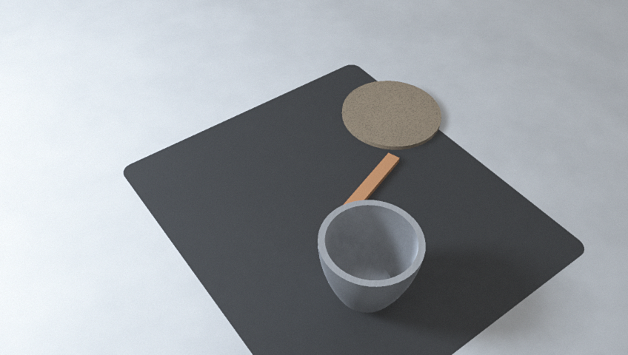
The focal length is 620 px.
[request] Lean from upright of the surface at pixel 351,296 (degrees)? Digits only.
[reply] 12
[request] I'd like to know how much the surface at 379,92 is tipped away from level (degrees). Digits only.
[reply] 0
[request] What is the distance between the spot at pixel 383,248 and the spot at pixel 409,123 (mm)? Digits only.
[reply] 151
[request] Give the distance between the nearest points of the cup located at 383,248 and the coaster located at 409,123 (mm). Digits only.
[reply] 112
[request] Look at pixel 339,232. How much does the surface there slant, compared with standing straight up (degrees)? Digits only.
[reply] 11
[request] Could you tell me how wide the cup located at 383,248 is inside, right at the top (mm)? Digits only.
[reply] 60
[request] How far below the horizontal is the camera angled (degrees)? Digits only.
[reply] 47
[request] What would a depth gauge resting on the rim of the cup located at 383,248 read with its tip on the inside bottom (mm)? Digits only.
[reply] 50
